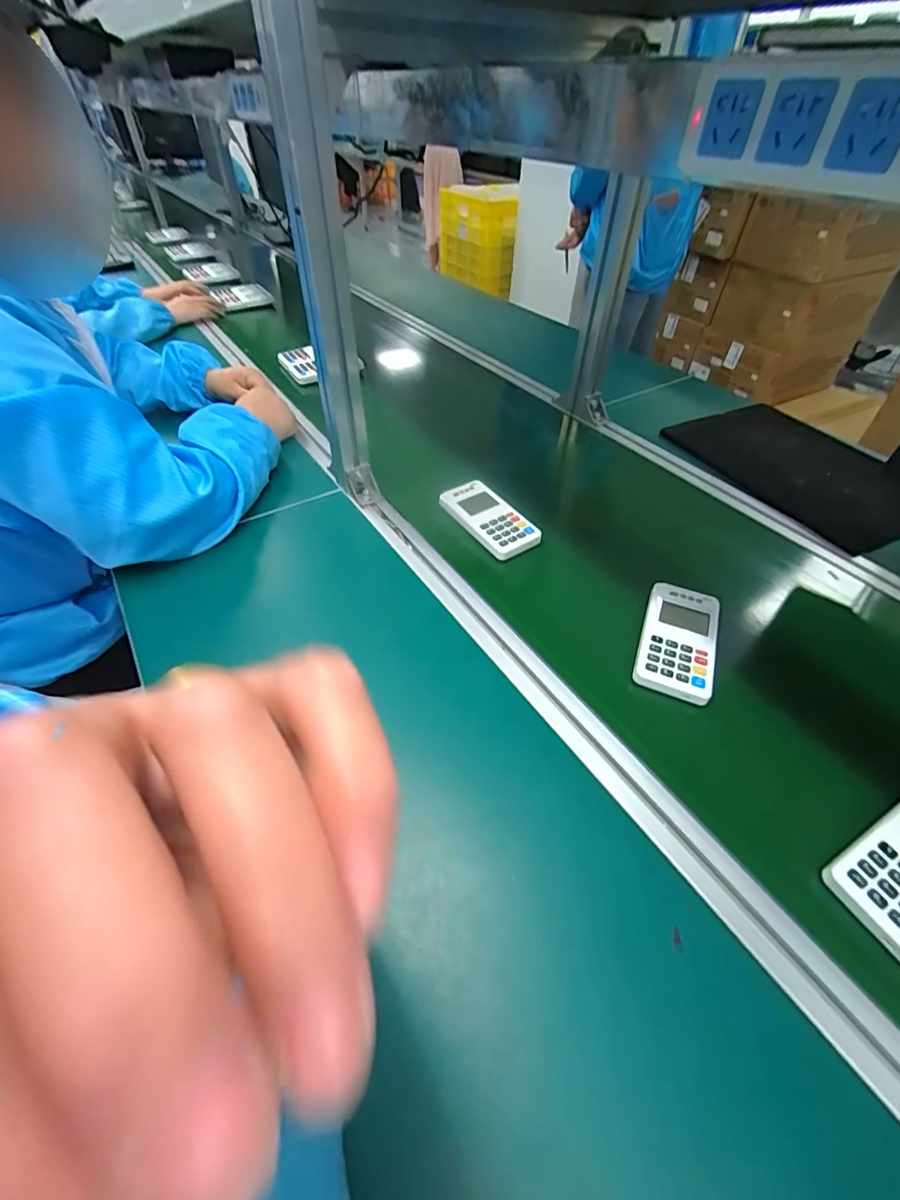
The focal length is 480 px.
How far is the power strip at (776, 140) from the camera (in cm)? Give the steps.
Edge pixels: (684, 133), (899, 133)
Physical size: about 11.9 cm
Size in the image = 899 - 684 = 215 px
Depth = focal length * physical size / size in the image = 480 * 11.9 / 215 = 26.6 cm
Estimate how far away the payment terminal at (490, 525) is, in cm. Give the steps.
Edge pixels: (455, 487), (526, 552)
Physical size: about 12.5 cm
Size in the image = sqrt((526 - 455)^2 + (552 - 487)^2) = 96 px
Depth = focal length * physical size / size in the image = 480 * 12.5 / 96 = 62.5 cm
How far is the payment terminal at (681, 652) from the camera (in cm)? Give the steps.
Edge pixels: (691, 590), (668, 696)
Physical size: about 11.3 cm
Size in the image = sqrt((691 - 668)^2 + (696 - 590)^2) = 108 px
Depth = focal length * physical size / size in the image = 480 * 11.3 / 108 = 50.2 cm
